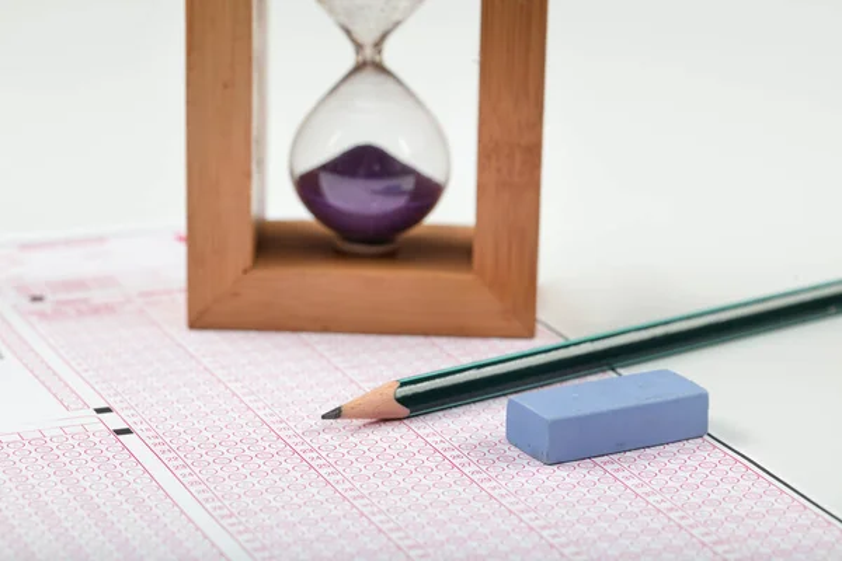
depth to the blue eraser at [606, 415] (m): 0.52
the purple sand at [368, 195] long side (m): 0.03
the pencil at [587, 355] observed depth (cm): 56
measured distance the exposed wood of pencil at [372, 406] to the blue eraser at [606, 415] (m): 0.05
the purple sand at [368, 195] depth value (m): 0.60
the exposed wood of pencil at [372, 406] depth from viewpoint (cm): 53
